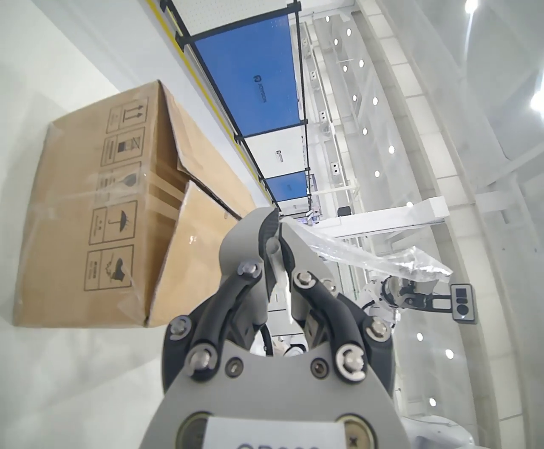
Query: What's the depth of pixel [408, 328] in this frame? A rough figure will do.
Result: Approximately 5493 mm.
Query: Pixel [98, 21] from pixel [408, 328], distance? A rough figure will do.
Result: I'd say 7612 mm.
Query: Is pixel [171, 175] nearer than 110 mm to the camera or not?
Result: No
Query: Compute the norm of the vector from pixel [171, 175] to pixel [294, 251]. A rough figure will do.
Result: Estimated: 167 mm.
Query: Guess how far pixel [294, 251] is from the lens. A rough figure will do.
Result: 104 mm.
